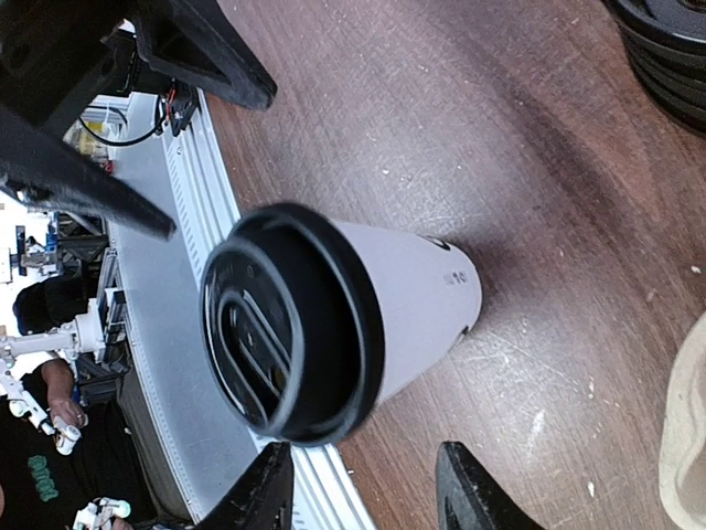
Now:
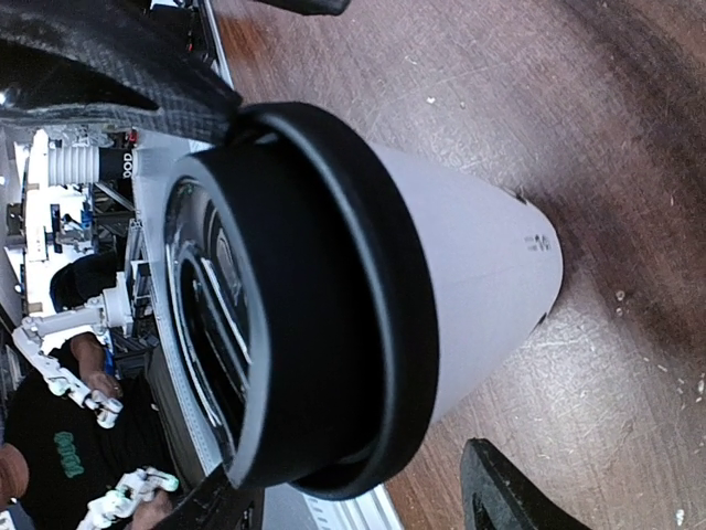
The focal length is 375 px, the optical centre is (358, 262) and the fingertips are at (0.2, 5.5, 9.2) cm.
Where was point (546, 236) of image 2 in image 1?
[464, 273]
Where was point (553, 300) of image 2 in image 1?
[472, 323]
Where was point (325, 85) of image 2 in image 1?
[300, 149]
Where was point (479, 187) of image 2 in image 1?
[416, 243]
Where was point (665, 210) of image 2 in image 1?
[557, 259]
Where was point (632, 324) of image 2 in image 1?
[534, 341]
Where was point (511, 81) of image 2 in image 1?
[446, 161]
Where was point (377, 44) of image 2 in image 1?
[344, 120]
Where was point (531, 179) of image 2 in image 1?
[458, 237]
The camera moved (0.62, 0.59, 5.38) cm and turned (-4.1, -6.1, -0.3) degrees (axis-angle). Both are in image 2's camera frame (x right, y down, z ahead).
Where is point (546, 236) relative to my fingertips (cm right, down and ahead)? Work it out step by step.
Match in image 1: (464, 273)
Lens distortion: too large to triangulate
Depth ≈ 11.6 cm
Right of the camera ≈ 6.4 cm
Down from the camera ≈ -0.9 cm
Offset = (right, down, depth) - fingertips = (6.4, -0.9, 11.6) - (0.2, 5.5, 9.2) = (6.2, -6.4, 2.4) cm
Is that point where the fingertips would close? no
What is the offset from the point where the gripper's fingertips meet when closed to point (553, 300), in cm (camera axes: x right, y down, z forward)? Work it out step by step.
Match in image 1: (472, 323)
Lens distortion: too large to triangulate
Depth ≈ 12.2 cm
Right of the camera ≈ 7.0 cm
Down from the camera ≈ 1.4 cm
Offset = (right, down, depth) - fingertips = (7.0, 1.4, 12.2) - (0.2, 5.5, 9.2) = (6.8, -4.1, 3.0) cm
Is that point where the fingertips would close? no
